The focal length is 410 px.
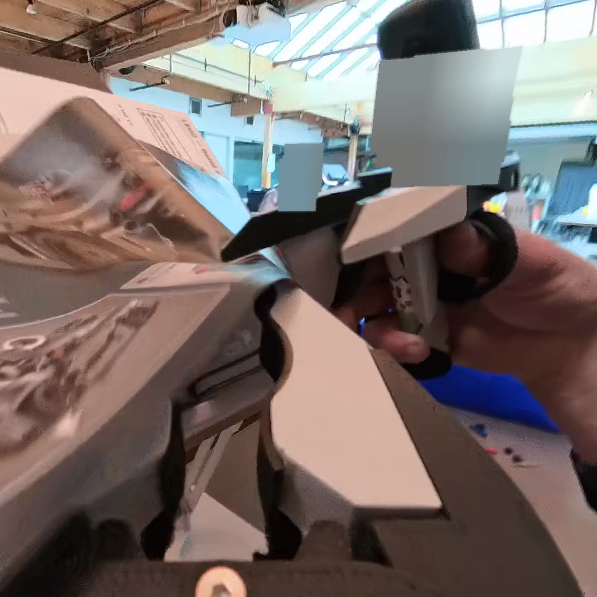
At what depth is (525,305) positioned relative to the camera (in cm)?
24.0

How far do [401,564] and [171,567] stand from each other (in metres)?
0.031

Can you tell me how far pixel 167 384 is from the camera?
0.263ft

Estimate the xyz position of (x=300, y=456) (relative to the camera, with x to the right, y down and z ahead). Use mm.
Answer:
(-1, 27, 70)

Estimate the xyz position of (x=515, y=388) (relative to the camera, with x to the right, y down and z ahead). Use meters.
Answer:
(0.276, 0.122, 0.606)

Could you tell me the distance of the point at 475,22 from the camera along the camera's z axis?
0.228 metres

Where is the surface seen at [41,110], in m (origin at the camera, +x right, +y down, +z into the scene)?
(-0.192, -0.140, 0.278)

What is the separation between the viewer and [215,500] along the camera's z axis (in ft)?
1.270

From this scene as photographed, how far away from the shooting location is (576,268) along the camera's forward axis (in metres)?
0.237

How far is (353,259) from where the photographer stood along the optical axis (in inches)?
5.49

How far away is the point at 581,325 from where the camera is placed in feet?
0.820

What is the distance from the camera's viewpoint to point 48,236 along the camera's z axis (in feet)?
0.625

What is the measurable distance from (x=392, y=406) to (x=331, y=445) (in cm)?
1.7

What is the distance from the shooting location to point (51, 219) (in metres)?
0.203
